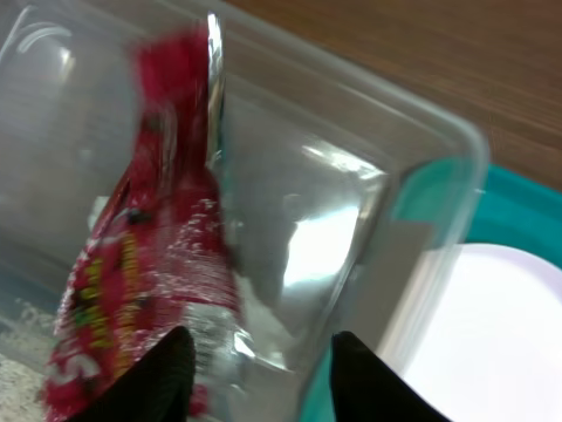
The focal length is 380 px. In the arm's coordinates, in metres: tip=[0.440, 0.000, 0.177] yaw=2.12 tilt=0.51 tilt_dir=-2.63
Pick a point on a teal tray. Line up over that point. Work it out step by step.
Teal tray: pixel (529, 218)
Where the gripper would land: (257, 271)
Offset right in the picture ≈ 0.200 m
Offset up in the picture ≈ 0.039 m
Picture right, in the arm's axes = (cos(yaw), sin(yaw)) = (cos(2.12), sin(2.12)) = (-0.522, 0.853)
Picture up, in the arm's axes = (-sin(yaw), cos(yaw)) = (-0.853, -0.522)
Move = offset right * picture right + offset up * picture up = 0.200 * (-0.522, 0.853) + 0.039 * (-0.853, -0.522) = (-0.138, 0.150) m
New position = tip + move = (0.440, 0.000) + (-0.138, 0.150) = (0.302, 0.150) m
Distance to move = sqrt((-0.138)^2 + 0.150^2) = 0.204 m
Lined up before moving (within 0.02 m)? 0.204 >= 0.02, so no
